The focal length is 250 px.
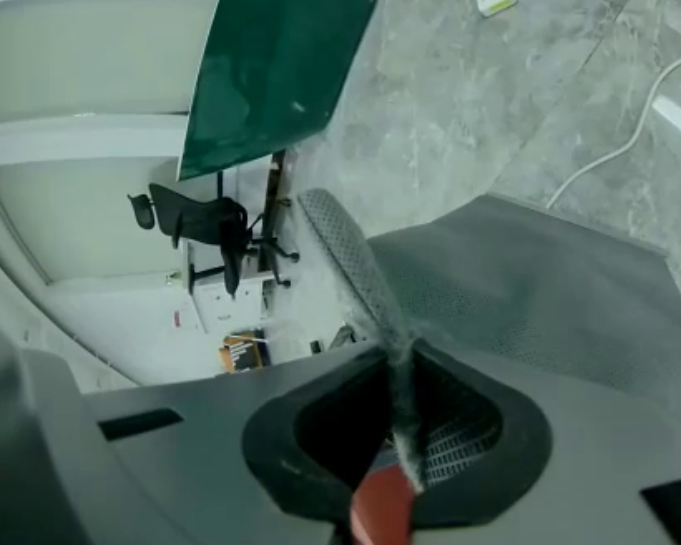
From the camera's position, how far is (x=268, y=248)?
1840mm

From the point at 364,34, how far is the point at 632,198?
1027mm

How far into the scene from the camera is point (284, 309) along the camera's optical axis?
2.279 meters

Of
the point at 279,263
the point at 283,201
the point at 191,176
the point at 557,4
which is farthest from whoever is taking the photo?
the point at 279,263

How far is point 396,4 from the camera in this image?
1.711ft

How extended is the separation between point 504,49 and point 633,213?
408 mm

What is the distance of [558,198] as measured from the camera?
306mm

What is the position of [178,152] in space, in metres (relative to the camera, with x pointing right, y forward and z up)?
(-1.151, 1.522, 0.752)

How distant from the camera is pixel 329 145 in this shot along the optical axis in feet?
3.500

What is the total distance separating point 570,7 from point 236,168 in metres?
1.990

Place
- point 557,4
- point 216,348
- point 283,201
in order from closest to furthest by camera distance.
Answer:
point 557,4 → point 283,201 → point 216,348

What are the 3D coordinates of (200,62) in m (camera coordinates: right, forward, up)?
(-0.495, 0.611, 0.626)

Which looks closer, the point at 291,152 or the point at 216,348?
the point at 291,152

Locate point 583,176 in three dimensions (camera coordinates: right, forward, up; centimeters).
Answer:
(38.2, 25.8, 13.7)

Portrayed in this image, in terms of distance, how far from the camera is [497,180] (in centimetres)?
40.7

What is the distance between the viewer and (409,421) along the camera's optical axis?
0.099m

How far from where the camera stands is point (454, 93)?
1.445 ft

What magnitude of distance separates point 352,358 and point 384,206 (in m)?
0.720

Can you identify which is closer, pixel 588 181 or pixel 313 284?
pixel 588 181

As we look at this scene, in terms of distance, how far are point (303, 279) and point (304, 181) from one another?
0.620m

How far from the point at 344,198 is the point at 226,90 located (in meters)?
0.601

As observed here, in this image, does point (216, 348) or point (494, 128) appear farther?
point (216, 348)

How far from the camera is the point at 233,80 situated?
2.296ft
